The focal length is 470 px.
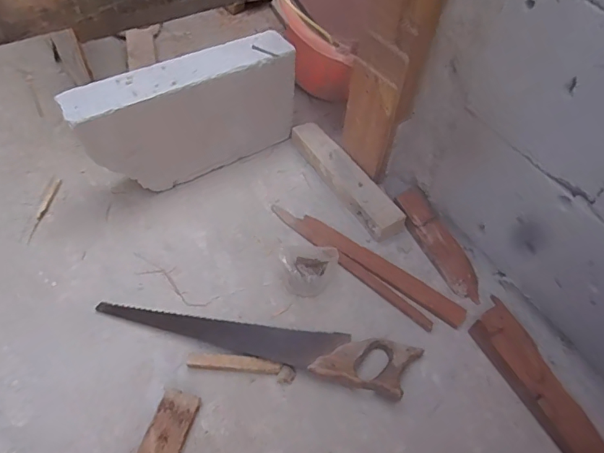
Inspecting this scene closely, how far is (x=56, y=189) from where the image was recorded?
84.6 centimetres

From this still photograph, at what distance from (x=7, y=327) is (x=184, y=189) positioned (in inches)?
13.36

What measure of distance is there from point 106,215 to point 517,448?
729 millimetres

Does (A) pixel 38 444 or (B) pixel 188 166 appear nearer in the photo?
(A) pixel 38 444

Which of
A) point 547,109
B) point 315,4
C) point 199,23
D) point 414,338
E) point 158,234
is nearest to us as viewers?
point 547,109

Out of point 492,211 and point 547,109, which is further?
point 492,211

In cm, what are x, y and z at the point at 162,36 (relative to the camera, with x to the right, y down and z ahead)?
(-32.7, -44.7, 111.8)

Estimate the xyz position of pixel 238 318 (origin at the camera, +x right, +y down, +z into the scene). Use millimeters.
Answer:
(-95, 139, 711)

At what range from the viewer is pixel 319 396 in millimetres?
647

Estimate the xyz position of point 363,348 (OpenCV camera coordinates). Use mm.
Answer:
(88, 175, 665)

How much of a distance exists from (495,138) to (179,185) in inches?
21.34

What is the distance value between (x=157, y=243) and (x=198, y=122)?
0.716 feet

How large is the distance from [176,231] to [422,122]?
0.448 meters

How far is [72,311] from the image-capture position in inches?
27.71

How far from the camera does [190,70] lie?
2.432 ft

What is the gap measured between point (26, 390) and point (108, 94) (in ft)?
1.377

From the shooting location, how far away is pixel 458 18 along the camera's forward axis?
0.614 metres

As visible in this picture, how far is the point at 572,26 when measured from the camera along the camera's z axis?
19.37 inches

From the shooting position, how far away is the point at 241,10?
49.05 inches

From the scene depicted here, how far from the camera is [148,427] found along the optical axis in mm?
604

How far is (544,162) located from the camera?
59.4cm

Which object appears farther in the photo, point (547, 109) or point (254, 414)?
point (254, 414)

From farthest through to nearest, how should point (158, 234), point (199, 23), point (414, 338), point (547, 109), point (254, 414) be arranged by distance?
point (199, 23)
point (158, 234)
point (414, 338)
point (254, 414)
point (547, 109)
